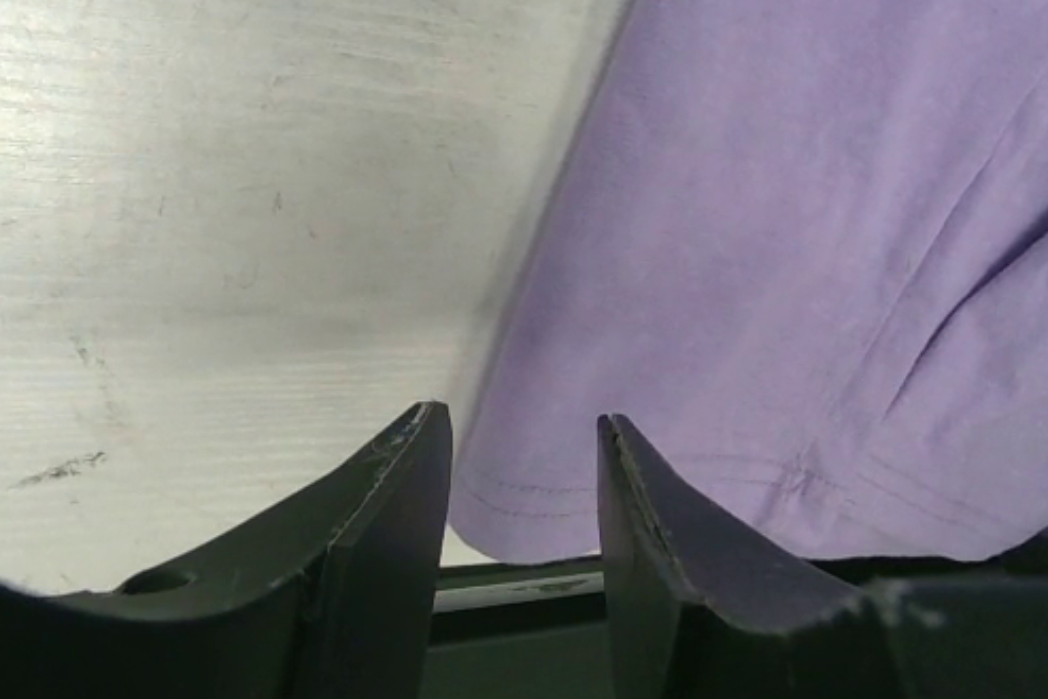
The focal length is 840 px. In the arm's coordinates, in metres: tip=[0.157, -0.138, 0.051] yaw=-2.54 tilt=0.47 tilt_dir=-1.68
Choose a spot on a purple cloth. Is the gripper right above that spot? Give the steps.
Purple cloth: pixel (885, 247)
Going straight down, the gripper lands at: (471, 324)
Gap right in the image ~ 0.103 m
Gap up in the image ~ 0.005 m
Image right, in the arm's axes = (cos(yaw), sin(yaw)) = (cos(-2.54), sin(-2.54)) = (-0.824, -0.566)
Image up, in the arm's axes = (-sin(yaw), cos(yaw)) = (0.566, -0.824)
Move = gap right * image right + gap up * image up = 0.103 * (-0.824, -0.566) + 0.005 * (0.566, -0.824) = (-0.082, -0.062) m
New position = tip + move = (0.157, -0.138) + (-0.082, -0.062) = (0.075, -0.200) m
Distance to move = sqrt((-0.082)**2 + (-0.062)**2) = 0.103 m
Lined up (within 0.02 m)? 0.103 >= 0.02, so no
